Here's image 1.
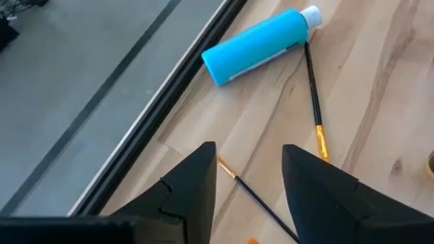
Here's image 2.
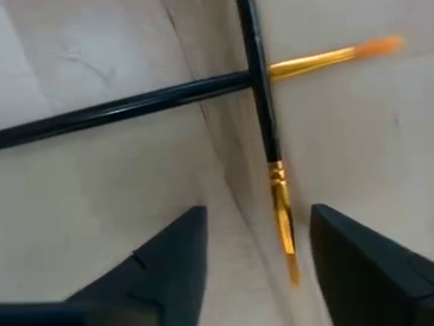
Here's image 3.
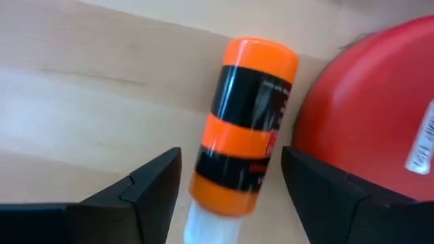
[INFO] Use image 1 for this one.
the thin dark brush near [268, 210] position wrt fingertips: 1.5 in right; 6.1 in down; 6.2 in forward
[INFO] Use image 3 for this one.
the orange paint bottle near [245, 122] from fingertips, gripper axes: 0.1 in right; 0.9 in up; 0.5 in back
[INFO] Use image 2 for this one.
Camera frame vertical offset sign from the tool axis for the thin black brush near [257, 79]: Up
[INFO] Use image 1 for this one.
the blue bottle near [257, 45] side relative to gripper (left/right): Right
